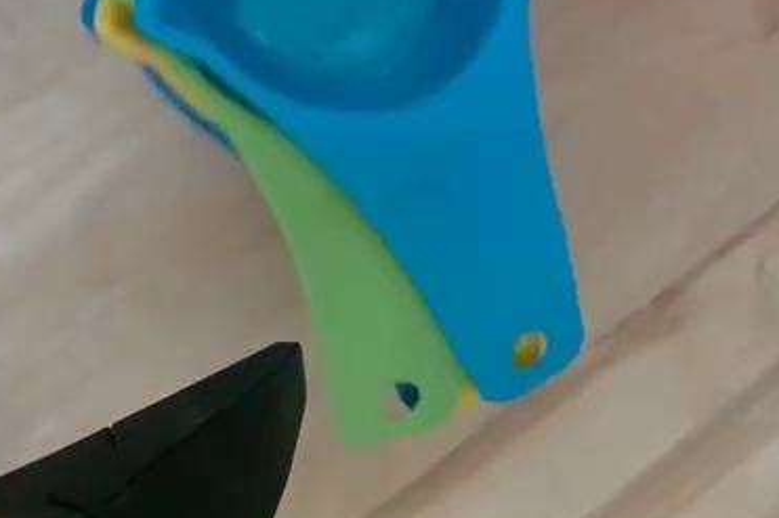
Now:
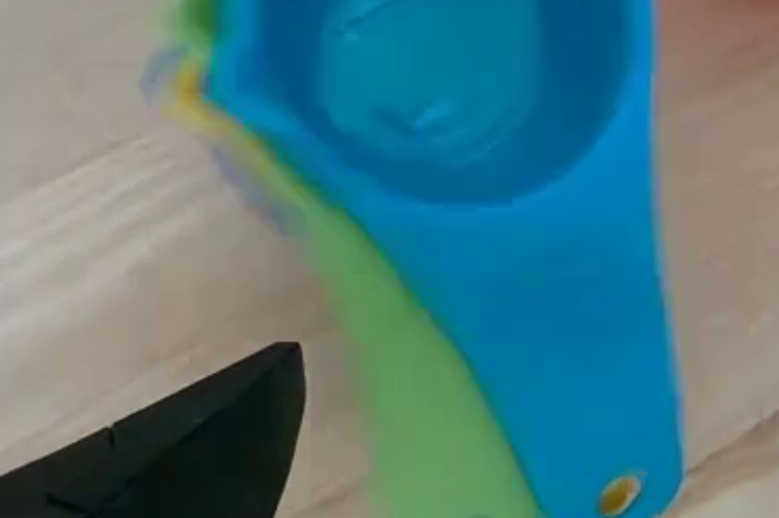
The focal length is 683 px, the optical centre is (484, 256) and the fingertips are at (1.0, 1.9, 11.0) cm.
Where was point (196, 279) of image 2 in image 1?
[146, 199]
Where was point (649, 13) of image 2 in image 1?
out of view
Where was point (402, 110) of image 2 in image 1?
[314, 28]
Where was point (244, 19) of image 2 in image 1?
out of view
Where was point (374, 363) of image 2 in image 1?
[312, 257]
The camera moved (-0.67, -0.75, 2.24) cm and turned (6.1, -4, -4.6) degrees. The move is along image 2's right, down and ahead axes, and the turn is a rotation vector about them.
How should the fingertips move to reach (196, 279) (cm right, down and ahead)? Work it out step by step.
In image 1: (146, 199)
Lens distortion: small
Without the rotation = (146, 199) rotated by (-6.1, 4, 4.6) degrees = (208, 248)
Parallax in y = 248 - 279 = -31 px
Pixels from centre = 248 - 256 = -8 px
Depth = (focal length × move down - pixels from centre × move ahead) / parallax = (683 × (-0.75) - (-8) × 2.24) / (-31) = (-512.25 - (-17.92)) / (-31) = -494.33 / (-31) = 15.9 cm
Right of the camera = (x - centre x) × depth / focal length = (196 - 484) × 15.9 / 683 = -6.7 cm
Down from the camera = (y - centre y) × depth / focal length = (279 - 256) × 15.9 / 683 = 0.5 cm
Offset = (right, down, depth) - fingertips = (-6.7, 0.5, 15.9) - (1.0, 1.9, 11.0) = (-7.7, -1.4, 4.9) cm
Would closing now pinch that exact spot? no
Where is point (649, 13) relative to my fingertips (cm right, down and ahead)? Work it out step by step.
In image 1: out of view, so can't triangulate
Depth ≈ 11.6 cm
Right of the camera = (x - centre x) × depth / focal length = (649 - 484) × 11.6 / 683 = 2.8 cm
Down from the camera = (y - centre y) × depth / focal length = (13 - 256) × 11.6 / 683 = -4.1 cm
Offset = (right, down, depth) - fingertips = (2.8, -4.1, 11.6) - (1.0, 1.9, 11.0) = (1.8, -6.0, 0.6) cm
Would closing now pinch that exact spot? no
